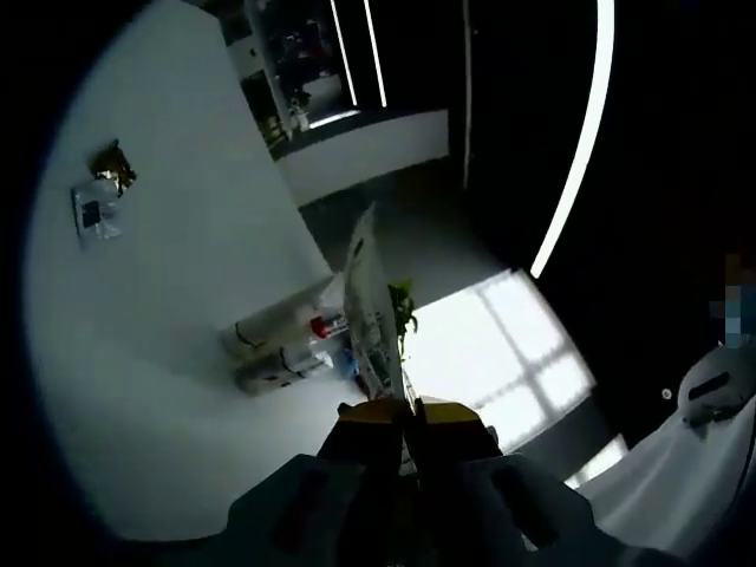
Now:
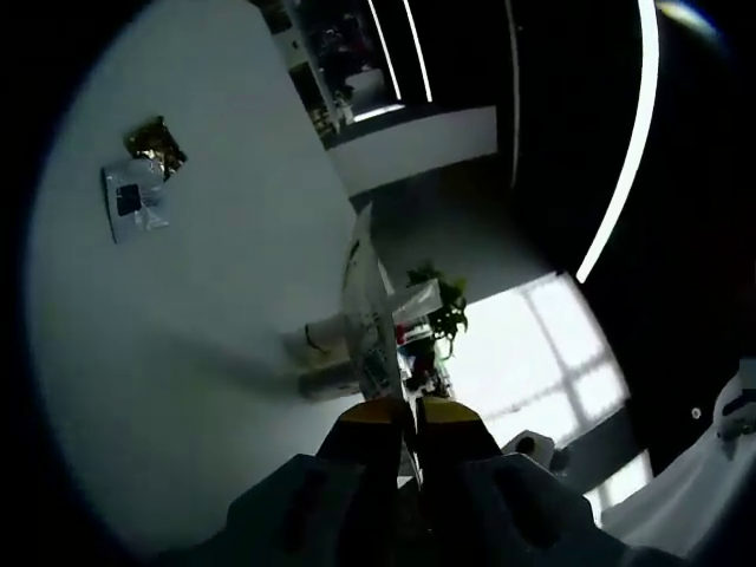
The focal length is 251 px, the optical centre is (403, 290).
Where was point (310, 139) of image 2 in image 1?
[258, 151]
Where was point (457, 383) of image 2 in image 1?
[417, 384]
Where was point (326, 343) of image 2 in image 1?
[256, 338]
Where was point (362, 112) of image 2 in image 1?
[317, 119]
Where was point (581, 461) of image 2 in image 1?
[555, 450]
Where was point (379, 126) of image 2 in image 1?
[333, 133]
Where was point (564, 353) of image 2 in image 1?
[523, 348]
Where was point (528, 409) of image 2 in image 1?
[492, 405]
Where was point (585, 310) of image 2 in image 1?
[542, 304]
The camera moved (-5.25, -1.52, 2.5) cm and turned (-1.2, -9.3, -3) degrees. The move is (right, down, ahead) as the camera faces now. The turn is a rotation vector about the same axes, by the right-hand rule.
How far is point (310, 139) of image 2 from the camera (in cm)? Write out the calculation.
Same point in image 1: (258, 151)
Lens distortion: too large to triangulate
Estimated depth: about 70.2 cm
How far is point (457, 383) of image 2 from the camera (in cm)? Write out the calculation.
Same point in image 1: (417, 384)
Lens distortion: small
With the camera's turn undone = (417, 384) rotated by (1.2, 9.3, 3) degrees = (453, 382)
Disparity in x = 453 - 457 = -4 px, too small to triangulate
Estimated depth: about 216.6 cm
